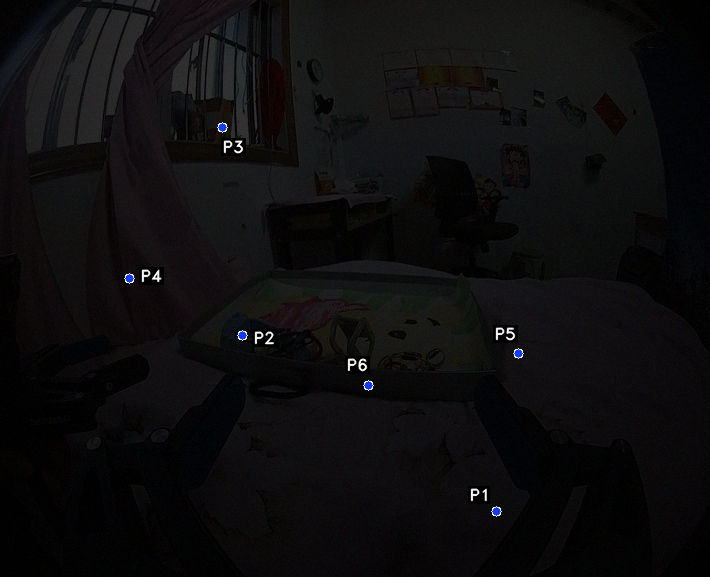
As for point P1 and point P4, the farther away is point P4.
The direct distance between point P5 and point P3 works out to 1184 millimetres.
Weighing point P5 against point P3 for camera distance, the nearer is point P5.
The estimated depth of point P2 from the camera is 299 millimetres.
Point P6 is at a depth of 233 millimetres.
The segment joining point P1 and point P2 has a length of 301 millimetres.
